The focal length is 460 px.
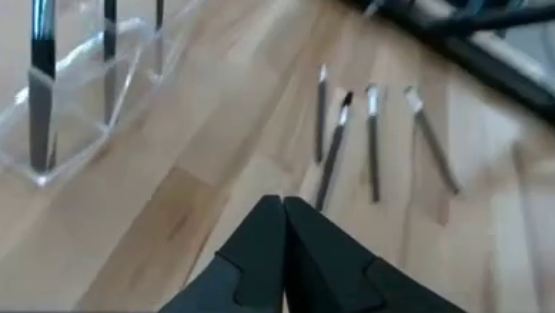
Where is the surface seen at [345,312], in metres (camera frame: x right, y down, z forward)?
(0.009, 0.021, 0.063)

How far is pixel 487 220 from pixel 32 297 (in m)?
0.377

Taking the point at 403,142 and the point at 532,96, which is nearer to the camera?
the point at 403,142

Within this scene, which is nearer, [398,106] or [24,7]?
[24,7]

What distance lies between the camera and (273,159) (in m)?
0.353

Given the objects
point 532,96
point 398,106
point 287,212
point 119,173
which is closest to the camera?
point 287,212

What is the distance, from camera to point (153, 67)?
1.157 feet

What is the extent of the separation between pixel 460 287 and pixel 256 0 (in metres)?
0.338

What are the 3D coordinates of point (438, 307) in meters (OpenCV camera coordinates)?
(0.021, 0.020, 0.063)

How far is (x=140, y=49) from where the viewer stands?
0.358m

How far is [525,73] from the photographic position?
0.682 m

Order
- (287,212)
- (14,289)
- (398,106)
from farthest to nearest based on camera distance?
(398,106)
(14,289)
(287,212)

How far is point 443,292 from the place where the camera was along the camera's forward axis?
0.349 metres

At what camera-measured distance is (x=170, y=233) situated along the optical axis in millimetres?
271

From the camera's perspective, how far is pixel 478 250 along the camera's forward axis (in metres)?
0.401

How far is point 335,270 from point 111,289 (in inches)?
7.72

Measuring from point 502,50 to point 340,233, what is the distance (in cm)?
70.8

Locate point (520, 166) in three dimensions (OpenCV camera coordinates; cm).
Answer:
(26.8, 1.0, 53.1)

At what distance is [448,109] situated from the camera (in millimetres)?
539

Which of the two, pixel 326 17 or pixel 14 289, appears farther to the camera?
pixel 326 17

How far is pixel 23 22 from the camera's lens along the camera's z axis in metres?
0.318

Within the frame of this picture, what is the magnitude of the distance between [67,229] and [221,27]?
25.4 cm

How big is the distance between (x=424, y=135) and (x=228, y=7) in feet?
0.771
